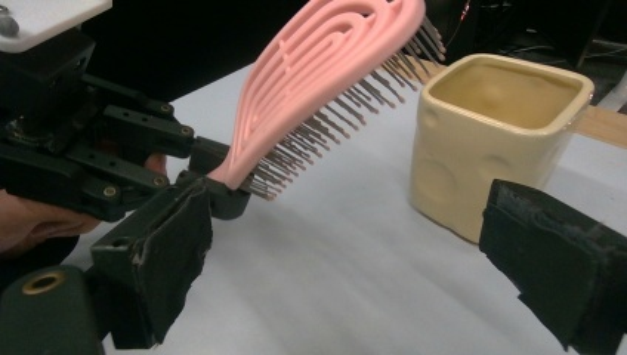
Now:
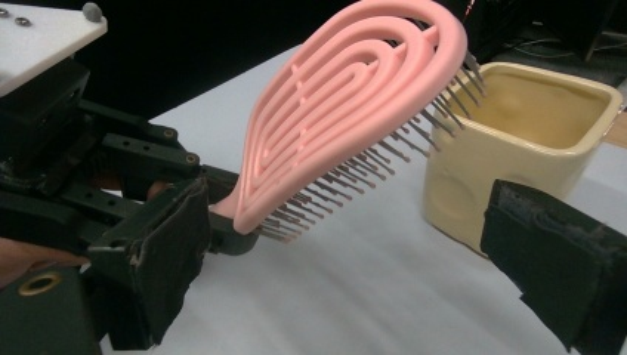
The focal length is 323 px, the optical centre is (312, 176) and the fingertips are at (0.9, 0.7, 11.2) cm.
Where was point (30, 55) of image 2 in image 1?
[45, 19]
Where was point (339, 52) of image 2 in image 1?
[320, 25]
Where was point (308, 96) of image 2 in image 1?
[293, 65]
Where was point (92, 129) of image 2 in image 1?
[94, 99]
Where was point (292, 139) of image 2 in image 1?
[278, 101]
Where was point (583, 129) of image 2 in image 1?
[555, 113]
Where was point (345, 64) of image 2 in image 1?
[325, 34]
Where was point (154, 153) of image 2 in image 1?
[152, 124]
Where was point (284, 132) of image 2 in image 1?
[271, 97]
